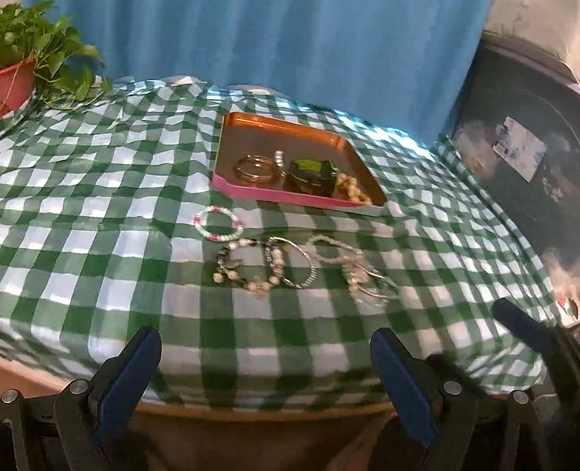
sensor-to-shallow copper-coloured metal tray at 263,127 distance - 520 millimeters.
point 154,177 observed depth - 316 millimeters.
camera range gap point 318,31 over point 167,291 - 298 millimeters.
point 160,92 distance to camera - 503 millimeters.
